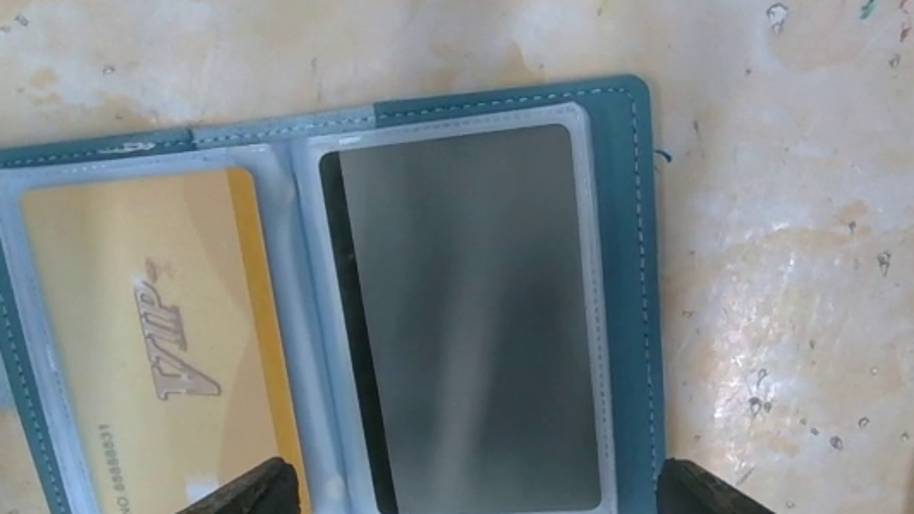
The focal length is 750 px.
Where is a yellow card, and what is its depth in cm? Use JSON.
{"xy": [148, 243], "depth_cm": 16.5}
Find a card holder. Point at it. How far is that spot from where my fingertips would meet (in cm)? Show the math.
Where the fingertips would meet: at (480, 472), depth ≈ 14.9 cm
Card holder: at (426, 231), depth ≈ 15.9 cm
Forward = object depth − fingertip depth = 15.9 − 14.9 = 1.0 cm
Right of the fingertips ≈ -1.2 cm
Down from the fingertips ≈ -5.0 cm
Distance = √(forward² + right² + down²) = √(1.0² + (-1.2)² + (-5.0)²) = 5.2 cm
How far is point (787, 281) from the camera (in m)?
0.16
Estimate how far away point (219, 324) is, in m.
0.17
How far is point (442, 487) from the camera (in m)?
0.18
